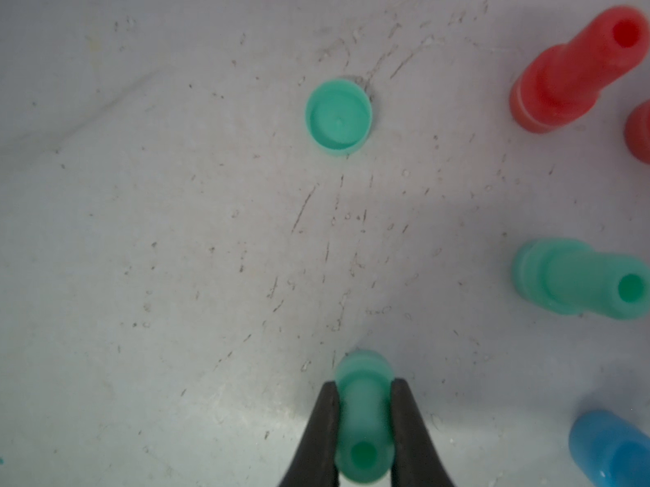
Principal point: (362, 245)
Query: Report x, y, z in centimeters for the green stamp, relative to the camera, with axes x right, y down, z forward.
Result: (0.0, 5.1, 7.3)
